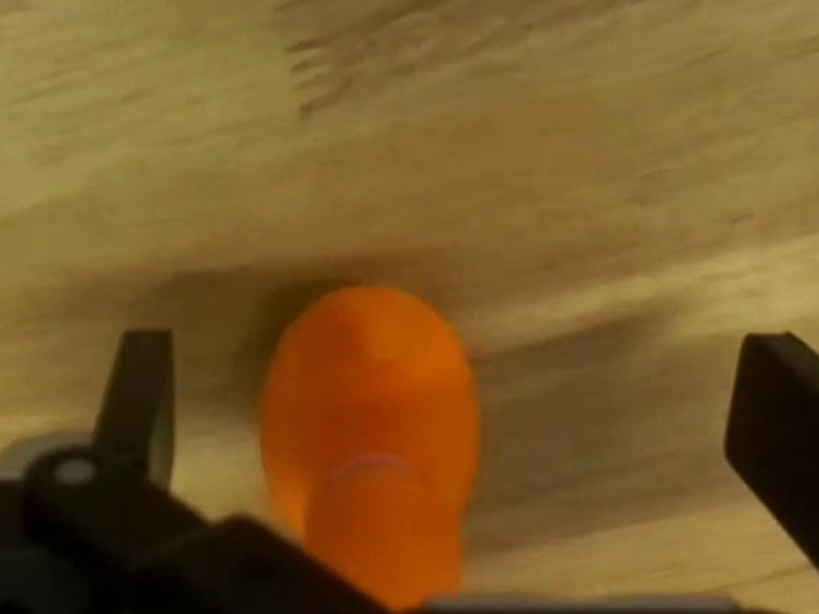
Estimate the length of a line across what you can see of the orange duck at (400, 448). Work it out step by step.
True size ≈ 3.5 cm
Endpoints: (261, 448), (479, 448)
Size in pixels = 479 - 261 = 218 px
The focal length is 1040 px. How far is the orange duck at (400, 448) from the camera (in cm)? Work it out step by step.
Depth = focal length × true size / size in pixels = 1040 × 3.5 / 218 = 16.7 cm
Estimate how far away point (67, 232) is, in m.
0.18
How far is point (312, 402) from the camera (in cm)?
16.5
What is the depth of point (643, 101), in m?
0.17
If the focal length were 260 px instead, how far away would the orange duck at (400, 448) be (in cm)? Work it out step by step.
Depth = focal length × true size / size in pixels = 260 × 3.5 / 218 = 4.2 cm
